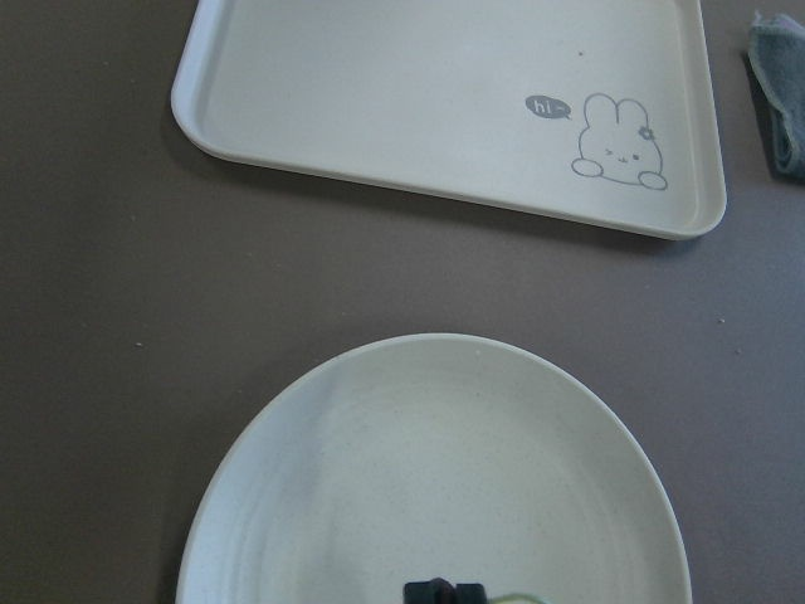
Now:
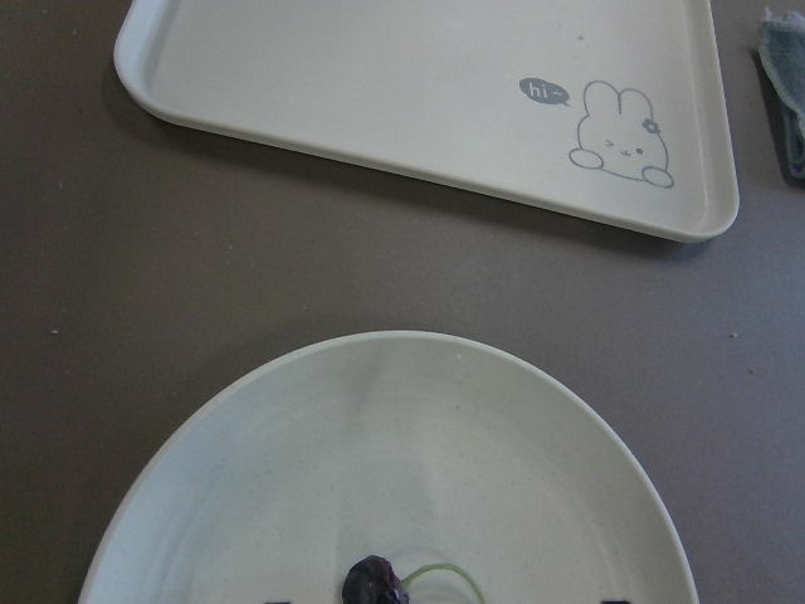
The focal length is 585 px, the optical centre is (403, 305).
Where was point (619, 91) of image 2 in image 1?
[617, 102]
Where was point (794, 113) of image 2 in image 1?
[780, 113]
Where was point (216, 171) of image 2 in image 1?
[263, 199]
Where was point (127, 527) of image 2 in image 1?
[217, 500]
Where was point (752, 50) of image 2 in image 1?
[742, 53]
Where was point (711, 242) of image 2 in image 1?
[701, 238]
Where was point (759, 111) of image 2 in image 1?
[748, 111]
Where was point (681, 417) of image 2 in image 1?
[673, 396]
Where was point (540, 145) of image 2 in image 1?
[544, 157]
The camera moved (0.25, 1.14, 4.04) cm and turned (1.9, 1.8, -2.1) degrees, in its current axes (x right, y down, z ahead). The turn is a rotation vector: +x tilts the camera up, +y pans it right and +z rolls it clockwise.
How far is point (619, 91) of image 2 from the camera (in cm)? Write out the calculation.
Same point in image 1: (617, 102)
Lens distortion: small
Without the rotation = (617, 102) rotated by (-1.9, -1.8, 2.1) degrees = (601, 133)
Shift in y = 133 − 91 = 42 px
Pixels from centre = 133 − 305 = -172 px
Depth = (focal length × move down − pixels from centre × move ahead) / shift = (585 × 1.14 − (-172) × 4.04) / 42 = (666.9 − (-694.88)) / 42 = 1361.78 / 42 = 32.4 cm
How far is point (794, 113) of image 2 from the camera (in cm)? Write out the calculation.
Same point in image 1: (780, 113)
Lens distortion: small
Without the rotation = (780, 113) rotated by (-1.9, -1.8, 2.1) degrees = (757, 151)
Shift in y = 151 − 113 = 38 px
Pixels from centre = 151 − 305 = -154 px
Depth = (focal length × move down − pixels from centre × move ahead) / shift = (585 × 1.14 − (-154) × 4.04) / 38 = (666.9 − (-622.16)) / 38 = 1289.06 / 38 = 33.9 cm
